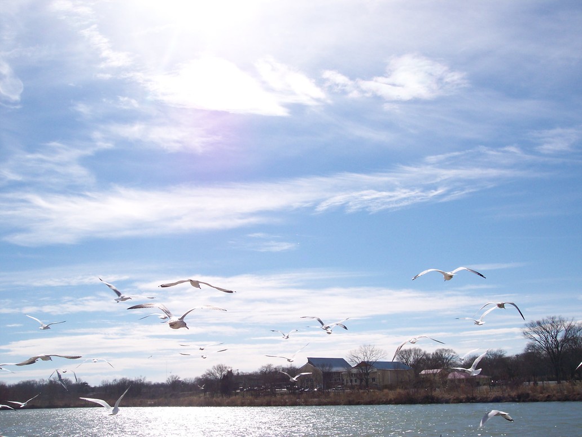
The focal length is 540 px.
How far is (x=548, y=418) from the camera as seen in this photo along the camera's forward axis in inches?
1748

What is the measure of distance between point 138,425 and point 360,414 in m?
34.8

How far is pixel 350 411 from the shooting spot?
224 ft

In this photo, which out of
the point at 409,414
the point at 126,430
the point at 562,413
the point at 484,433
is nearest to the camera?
the point at 484,433

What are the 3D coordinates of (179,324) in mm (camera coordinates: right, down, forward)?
(-3425, 3277, 16684)

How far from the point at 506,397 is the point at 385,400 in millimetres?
17085

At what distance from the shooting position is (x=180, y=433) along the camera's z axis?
59136 mm

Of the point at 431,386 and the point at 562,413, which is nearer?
the point at 562,413

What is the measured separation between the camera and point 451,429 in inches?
1624

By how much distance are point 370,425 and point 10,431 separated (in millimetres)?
47746

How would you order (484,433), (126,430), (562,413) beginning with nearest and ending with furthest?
(484,433)
(562,413)
(126,430)

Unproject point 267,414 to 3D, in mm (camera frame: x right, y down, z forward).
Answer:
(-3276, 27658, 76607)

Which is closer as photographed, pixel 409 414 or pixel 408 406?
pixel 409 414

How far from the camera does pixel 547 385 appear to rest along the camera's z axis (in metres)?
65.5

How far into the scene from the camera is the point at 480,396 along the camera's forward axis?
220ft

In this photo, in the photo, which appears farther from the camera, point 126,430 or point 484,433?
point 126,430

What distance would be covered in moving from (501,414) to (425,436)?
21.3m

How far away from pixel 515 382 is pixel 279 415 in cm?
3547

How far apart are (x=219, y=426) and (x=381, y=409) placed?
2016 centimetres

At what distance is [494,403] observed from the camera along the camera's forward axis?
64.0 metres

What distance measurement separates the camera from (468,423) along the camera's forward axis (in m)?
45.0

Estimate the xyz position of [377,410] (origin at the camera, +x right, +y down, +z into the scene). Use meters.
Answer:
(10.64, 23.63, 66.81)

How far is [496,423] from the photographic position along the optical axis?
45281 millimetres
